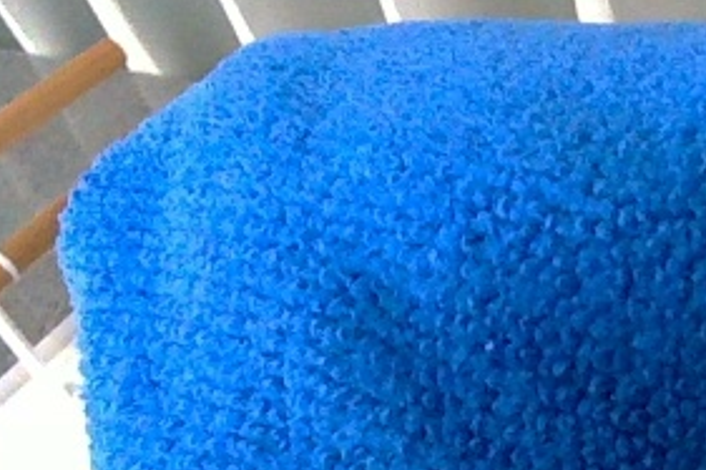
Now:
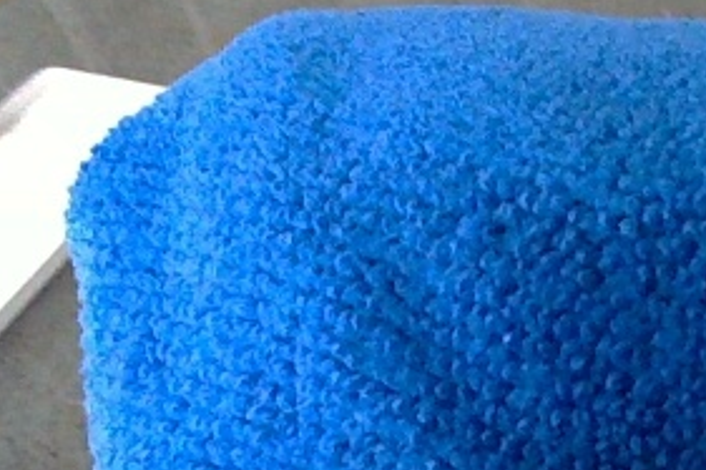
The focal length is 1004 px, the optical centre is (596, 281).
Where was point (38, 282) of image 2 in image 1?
hidden
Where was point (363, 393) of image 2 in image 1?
moved
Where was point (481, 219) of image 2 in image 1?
moved
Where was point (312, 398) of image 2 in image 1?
moved
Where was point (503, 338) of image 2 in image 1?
moved
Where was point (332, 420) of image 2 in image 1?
moved
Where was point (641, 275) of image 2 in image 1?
moved
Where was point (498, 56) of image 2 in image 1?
moved
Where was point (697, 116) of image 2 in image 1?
moved
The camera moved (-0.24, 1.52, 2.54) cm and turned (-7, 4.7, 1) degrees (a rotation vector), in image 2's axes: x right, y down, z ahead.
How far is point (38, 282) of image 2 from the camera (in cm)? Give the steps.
Match in image 1: hidden, so can't triangulate
Depth ~ 45.0 cm
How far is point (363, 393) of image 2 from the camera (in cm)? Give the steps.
Match in image 1: it moved, so can't triangulate
Depth ~ 7.6 cm
